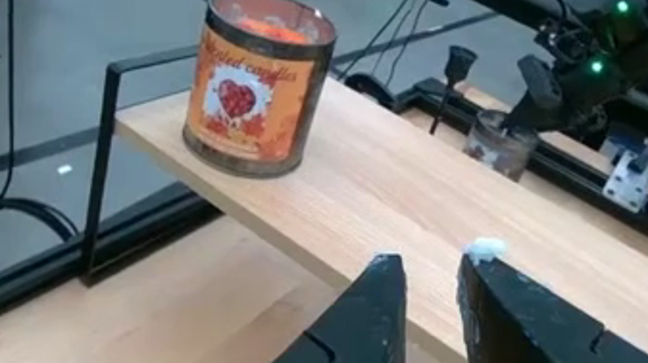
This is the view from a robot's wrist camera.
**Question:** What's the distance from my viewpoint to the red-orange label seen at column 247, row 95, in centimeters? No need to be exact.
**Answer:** 34cm

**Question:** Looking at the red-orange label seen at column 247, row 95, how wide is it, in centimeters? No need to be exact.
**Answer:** 6cm

